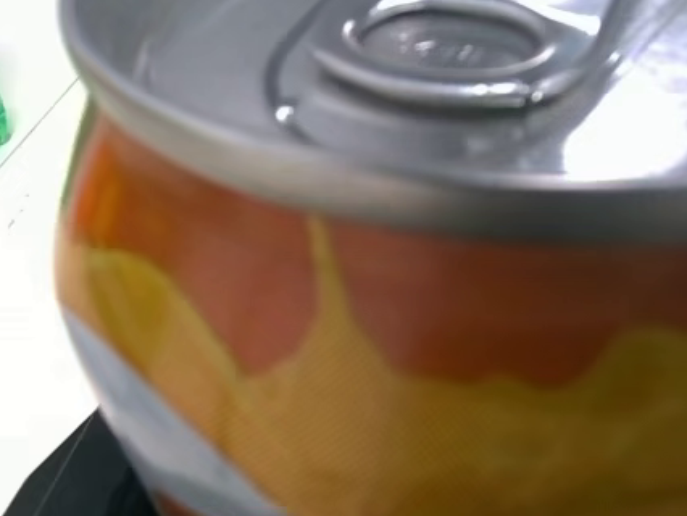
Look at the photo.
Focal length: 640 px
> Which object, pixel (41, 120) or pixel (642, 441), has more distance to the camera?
pixel (41, 120)
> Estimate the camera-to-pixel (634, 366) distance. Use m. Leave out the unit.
0.09
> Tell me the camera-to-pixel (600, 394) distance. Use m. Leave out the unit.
0.08
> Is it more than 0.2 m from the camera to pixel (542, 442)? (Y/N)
N.
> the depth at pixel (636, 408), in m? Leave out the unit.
0.08
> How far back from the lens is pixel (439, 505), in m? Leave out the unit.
0.07
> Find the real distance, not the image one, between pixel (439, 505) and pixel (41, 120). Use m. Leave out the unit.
0.29
